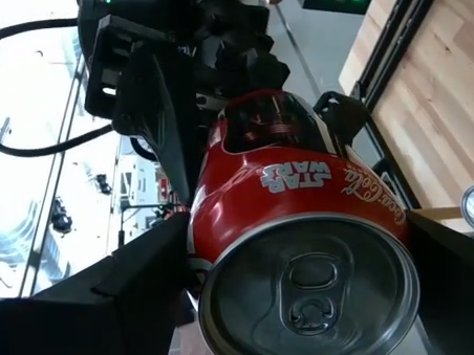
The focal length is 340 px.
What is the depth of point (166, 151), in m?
0.160
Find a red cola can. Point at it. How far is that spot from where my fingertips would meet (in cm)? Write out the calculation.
Where the fingertips would meet: pixel (294, 228), depth ~ 11.0 cm
Red cola can: pixel (301, 262), depth ~ 8.4 cm
Forward = object depth - fingertip depth = 8.4 - 11.0 = -2.6 cm
Right of the fingertips ~ -0.1 cm
Down from the fingertips ~ 0.4 cm
Straight-line distance = sqrt(forward**2 + right**2 + down**2) = sqrt((-2.6)**2 + (-0.1)**2 + 0.4**2) = 2.6 cm
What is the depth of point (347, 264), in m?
0.085
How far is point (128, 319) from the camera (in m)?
0.065
